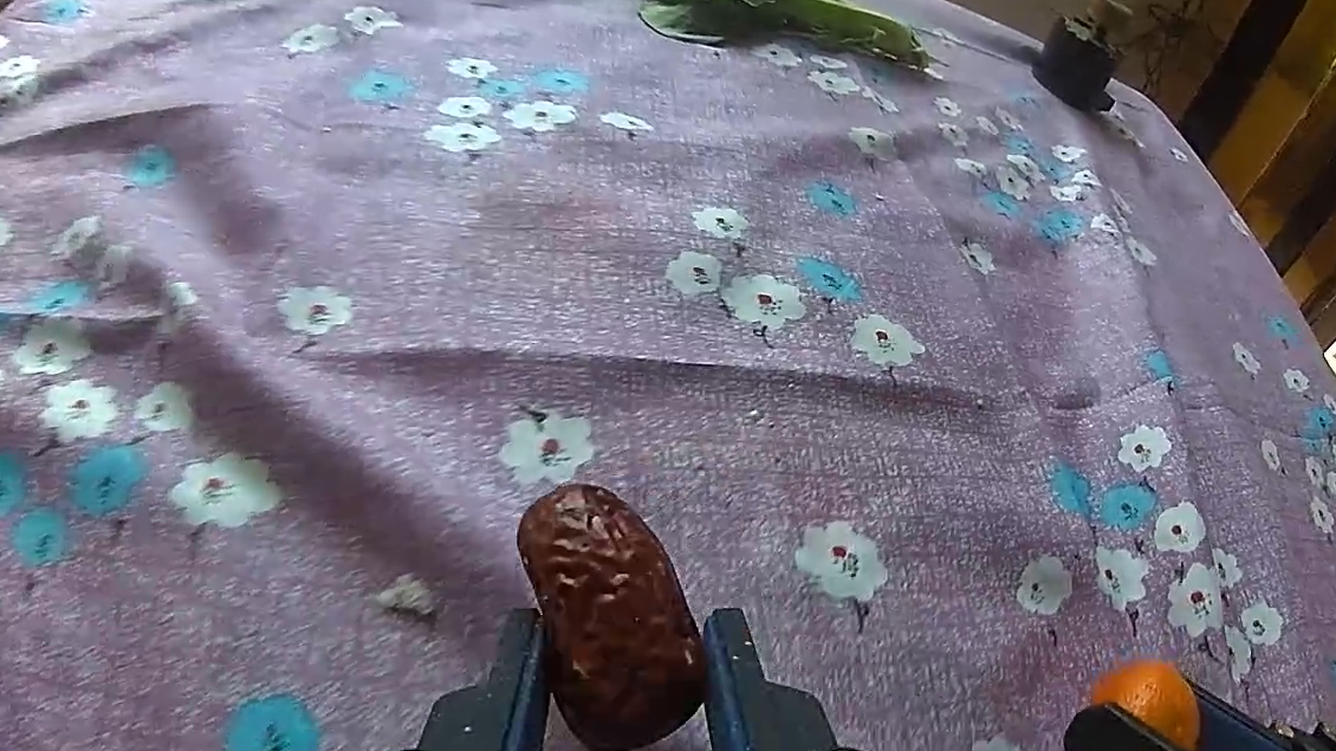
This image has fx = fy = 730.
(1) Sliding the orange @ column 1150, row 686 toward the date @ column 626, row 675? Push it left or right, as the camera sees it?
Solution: left
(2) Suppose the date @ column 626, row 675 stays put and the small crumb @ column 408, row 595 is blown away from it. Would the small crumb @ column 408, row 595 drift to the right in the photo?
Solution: no
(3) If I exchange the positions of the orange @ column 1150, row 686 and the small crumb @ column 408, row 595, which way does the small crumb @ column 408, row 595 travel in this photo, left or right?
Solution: right
